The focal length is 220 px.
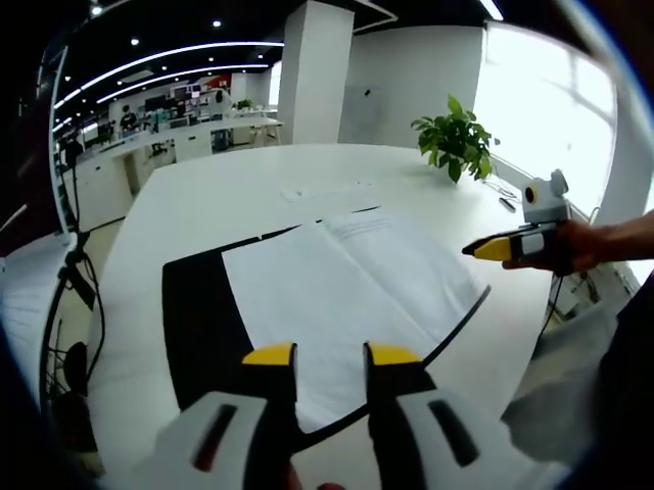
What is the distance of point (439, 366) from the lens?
0.675ft

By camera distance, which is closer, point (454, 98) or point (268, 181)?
point (268, 181)

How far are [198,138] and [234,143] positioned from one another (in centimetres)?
278.3

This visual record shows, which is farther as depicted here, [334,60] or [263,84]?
[263,84]

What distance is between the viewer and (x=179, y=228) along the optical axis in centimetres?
37.1

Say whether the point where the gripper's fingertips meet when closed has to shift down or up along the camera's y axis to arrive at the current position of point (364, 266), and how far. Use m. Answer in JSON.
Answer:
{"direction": "up", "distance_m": 0.025}

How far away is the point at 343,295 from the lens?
280mm

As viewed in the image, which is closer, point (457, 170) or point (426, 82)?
point (457, 170)

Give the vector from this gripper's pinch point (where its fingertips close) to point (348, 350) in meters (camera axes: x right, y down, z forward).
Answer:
(0.018, 0.058, 0.102)

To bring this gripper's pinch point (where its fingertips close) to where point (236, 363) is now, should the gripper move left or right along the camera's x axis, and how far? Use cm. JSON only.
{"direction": "left", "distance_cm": 10.4}

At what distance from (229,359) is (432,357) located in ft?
0.780

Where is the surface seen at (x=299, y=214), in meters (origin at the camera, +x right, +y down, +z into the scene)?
(-0.062, -0.064, 0.447)

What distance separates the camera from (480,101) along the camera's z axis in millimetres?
1556

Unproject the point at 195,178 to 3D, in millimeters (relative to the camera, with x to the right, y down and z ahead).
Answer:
(-445, -223, 592)

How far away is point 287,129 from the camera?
256.8cm

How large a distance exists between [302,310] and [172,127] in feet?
14.320

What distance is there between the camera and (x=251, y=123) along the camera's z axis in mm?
2077

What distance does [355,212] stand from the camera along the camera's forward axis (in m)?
0.456

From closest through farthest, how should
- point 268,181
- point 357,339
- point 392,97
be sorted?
point 357,339
point 268,181
point 392,97

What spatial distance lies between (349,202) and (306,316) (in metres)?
0.337

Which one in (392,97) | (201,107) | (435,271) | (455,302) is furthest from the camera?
(201,107)

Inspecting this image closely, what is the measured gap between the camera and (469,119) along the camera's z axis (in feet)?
2.156

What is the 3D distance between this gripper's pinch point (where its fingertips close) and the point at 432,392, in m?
0.066

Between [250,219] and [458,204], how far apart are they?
0.631 m

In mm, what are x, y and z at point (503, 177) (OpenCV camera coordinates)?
(1859, -729, 1665)

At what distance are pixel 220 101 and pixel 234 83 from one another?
3.204 meters

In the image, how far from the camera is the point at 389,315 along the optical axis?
0.843 feet
